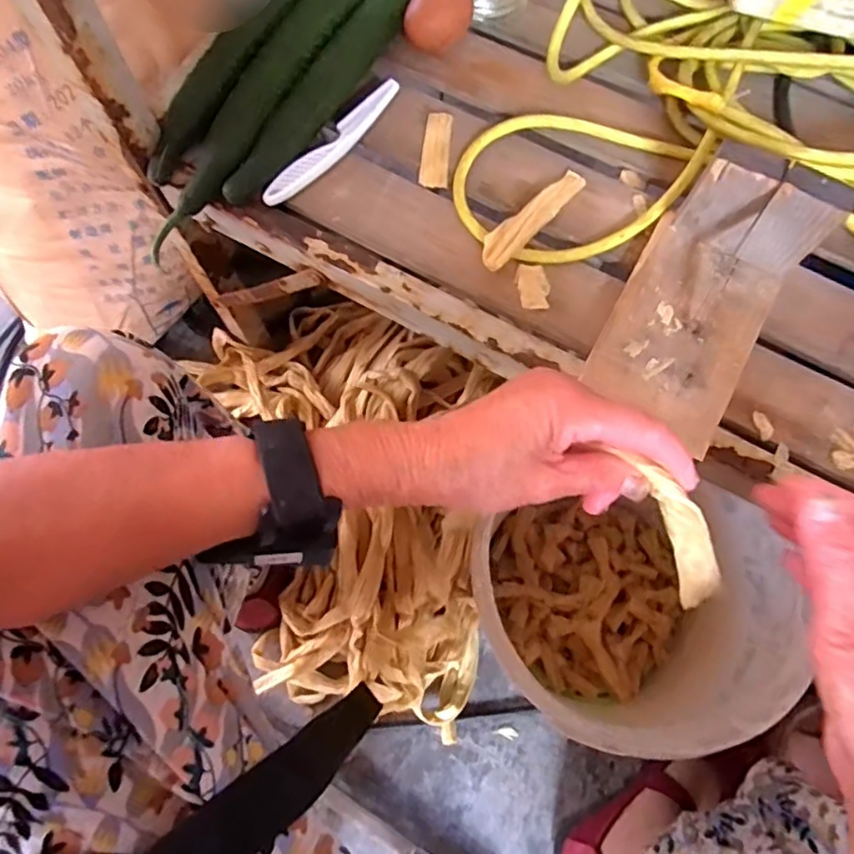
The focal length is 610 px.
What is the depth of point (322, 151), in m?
0.438
